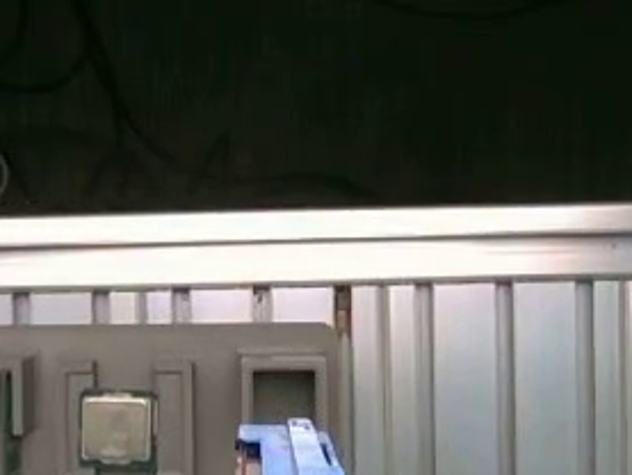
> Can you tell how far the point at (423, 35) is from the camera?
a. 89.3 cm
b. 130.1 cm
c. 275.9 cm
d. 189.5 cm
b.
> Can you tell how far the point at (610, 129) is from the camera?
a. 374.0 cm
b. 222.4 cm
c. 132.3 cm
c.
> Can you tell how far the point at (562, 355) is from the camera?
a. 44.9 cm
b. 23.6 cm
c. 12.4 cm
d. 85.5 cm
a.
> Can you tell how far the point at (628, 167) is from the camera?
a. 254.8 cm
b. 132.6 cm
b.
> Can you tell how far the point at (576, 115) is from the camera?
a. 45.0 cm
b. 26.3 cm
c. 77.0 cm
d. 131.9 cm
d.
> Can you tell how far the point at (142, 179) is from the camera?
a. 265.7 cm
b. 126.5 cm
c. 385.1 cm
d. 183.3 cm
b.
